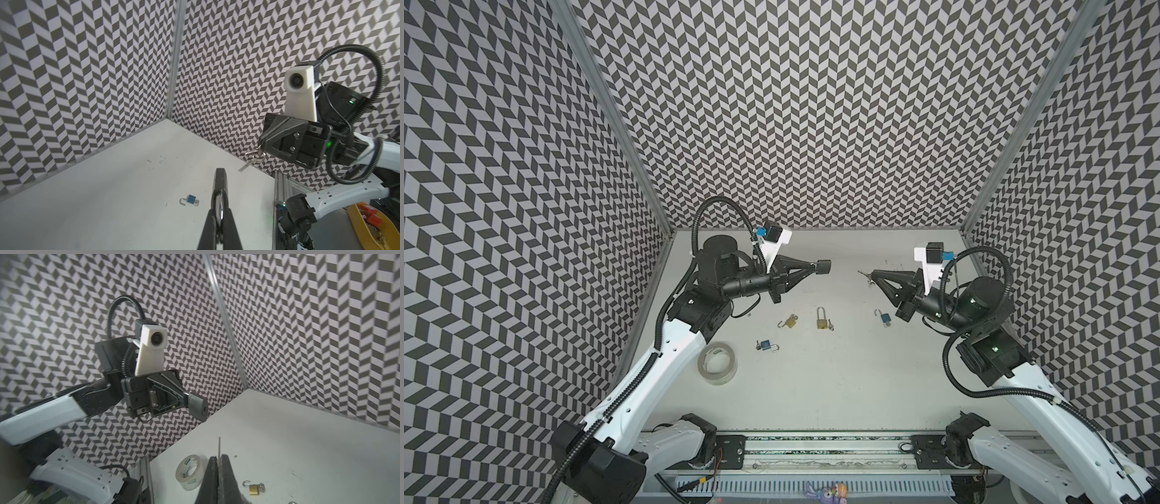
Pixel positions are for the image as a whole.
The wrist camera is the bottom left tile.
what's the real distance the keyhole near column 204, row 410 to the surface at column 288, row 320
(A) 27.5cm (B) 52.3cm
(B)
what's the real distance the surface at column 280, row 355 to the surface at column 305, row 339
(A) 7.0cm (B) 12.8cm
(B)
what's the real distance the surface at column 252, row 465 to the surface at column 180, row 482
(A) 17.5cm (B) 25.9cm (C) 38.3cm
(B)
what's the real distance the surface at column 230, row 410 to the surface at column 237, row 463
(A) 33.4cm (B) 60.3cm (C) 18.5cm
(A)
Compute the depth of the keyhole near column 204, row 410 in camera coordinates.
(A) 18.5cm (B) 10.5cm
(A)
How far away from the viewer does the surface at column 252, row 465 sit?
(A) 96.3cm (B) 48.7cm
(B)
